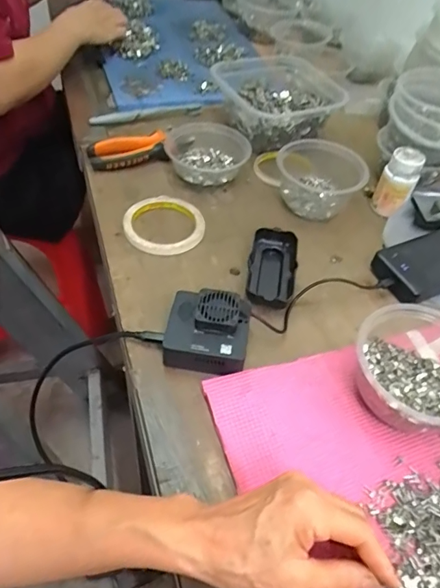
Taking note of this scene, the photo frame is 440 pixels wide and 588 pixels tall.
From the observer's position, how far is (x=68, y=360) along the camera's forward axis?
973mm

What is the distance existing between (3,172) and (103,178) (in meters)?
0.274

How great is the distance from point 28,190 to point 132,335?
0.480 meters

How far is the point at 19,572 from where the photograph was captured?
11.76 inches

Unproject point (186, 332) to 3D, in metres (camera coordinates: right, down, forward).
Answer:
(-0.031, 0.036, 0.427)

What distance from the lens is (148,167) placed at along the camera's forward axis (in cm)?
63.6

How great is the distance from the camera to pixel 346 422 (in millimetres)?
405

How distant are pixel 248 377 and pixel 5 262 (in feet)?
1.478

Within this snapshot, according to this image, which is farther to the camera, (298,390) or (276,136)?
(276,136)

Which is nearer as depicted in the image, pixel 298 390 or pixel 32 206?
pixel 298 390

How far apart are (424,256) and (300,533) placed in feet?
1.161

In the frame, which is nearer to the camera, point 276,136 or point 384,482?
point 384,482

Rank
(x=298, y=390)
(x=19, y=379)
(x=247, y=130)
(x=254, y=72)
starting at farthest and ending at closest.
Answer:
(x=19, y=379), (x=254, y=72), (x=247, y=130), (x=298, y=390)

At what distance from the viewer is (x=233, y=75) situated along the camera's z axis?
29.10 inches

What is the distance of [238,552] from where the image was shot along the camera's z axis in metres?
0.279

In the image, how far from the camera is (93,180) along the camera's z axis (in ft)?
1.974

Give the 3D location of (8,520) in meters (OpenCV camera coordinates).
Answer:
(-0.135, 0.144, 0.292)

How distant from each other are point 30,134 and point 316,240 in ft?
1.783

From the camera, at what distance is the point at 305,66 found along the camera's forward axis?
748mm

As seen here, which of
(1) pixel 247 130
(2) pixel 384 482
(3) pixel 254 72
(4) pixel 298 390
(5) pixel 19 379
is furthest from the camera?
(5) pixel 19 379

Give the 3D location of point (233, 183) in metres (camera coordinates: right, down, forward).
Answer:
(0.019, -0.150, 0.619)

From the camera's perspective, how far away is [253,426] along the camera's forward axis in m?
0.394

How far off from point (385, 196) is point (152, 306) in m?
0.336
